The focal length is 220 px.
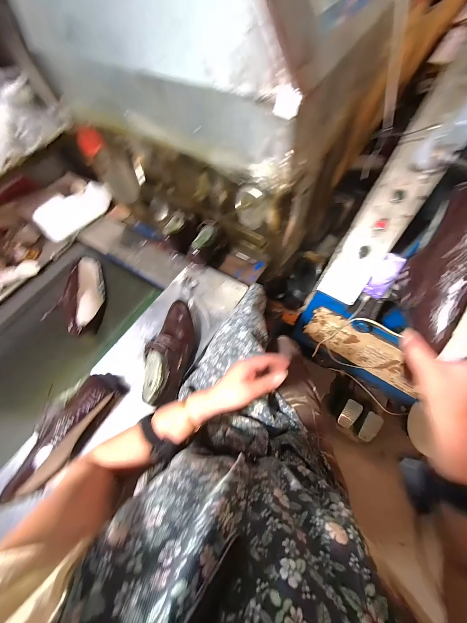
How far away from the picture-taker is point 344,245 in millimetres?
748

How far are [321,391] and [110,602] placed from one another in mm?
1075

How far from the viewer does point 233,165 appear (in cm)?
50.8

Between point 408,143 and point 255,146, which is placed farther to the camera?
point 408,143

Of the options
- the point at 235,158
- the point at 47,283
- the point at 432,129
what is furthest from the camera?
the point at 47,283

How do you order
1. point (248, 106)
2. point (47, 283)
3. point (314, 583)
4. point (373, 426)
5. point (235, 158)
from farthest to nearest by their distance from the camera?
point (373, 426), point (47, 283), point (235, 158), point (248, 106), point (314, 583)

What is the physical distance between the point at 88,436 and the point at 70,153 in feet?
2.836

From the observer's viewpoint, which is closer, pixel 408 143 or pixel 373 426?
pixel 408 143

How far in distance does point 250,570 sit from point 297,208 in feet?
2.159

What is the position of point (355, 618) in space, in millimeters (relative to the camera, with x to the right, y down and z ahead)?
(84, 210, 151)

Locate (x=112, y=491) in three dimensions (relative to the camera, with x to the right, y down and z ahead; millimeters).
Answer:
(-170, 253, 310)

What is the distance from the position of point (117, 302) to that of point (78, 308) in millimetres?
149

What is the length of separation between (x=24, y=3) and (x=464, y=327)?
1057 mm

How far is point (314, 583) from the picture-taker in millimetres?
160

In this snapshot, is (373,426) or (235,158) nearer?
(235,158)

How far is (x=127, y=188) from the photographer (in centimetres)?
83.7

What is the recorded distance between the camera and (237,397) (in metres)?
0.349

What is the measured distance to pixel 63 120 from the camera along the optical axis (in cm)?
64.6

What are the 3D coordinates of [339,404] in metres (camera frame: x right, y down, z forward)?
(0.580, 0.512, 1.210)

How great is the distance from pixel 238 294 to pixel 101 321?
17.61 inches

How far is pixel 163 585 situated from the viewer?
0.484ft

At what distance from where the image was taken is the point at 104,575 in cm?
15.1

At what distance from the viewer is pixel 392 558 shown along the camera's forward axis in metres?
0.925
